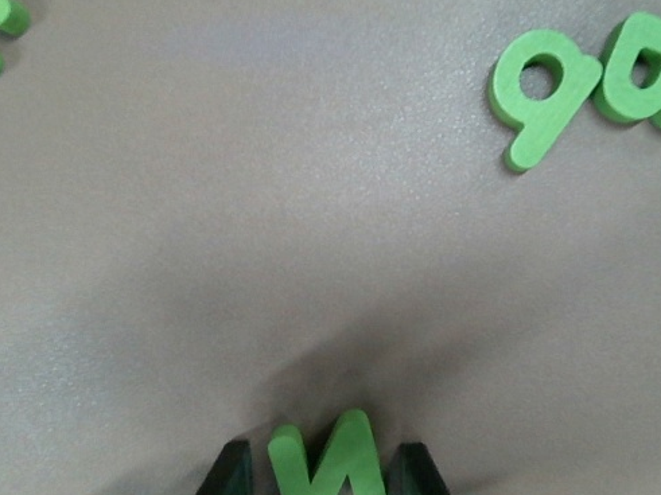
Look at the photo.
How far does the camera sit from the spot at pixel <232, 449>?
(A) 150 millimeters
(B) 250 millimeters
A
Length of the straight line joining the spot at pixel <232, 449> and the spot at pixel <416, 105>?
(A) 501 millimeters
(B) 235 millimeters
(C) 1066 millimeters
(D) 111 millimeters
D
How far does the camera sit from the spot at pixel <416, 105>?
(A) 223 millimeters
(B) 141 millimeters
B
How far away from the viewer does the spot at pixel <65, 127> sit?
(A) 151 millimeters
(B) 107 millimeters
A
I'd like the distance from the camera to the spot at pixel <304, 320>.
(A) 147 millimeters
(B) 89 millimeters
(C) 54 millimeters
A
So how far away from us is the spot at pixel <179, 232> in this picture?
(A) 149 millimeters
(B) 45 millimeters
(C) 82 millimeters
A
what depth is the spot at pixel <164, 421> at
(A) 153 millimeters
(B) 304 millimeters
A
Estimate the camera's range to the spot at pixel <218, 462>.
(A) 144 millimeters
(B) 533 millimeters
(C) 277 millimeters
A
